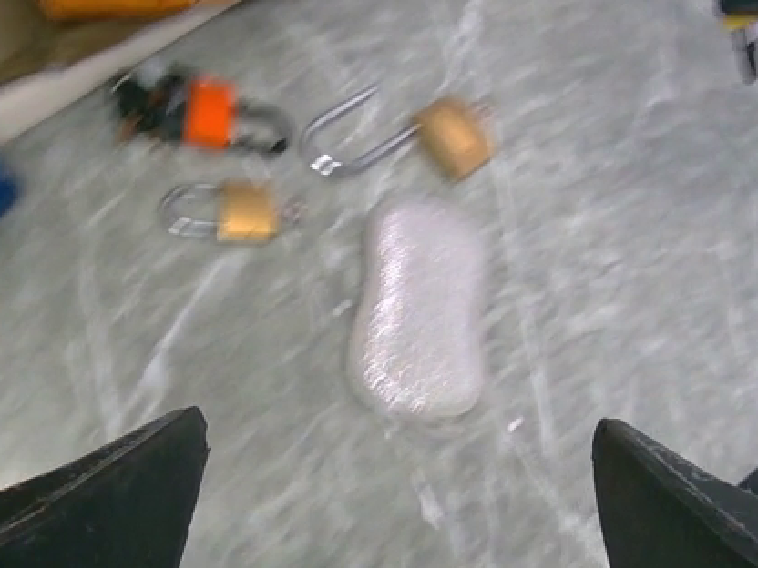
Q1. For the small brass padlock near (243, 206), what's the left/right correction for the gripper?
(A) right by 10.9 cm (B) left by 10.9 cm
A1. B

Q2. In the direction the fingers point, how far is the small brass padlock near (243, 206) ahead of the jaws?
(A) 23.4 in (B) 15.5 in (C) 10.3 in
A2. C

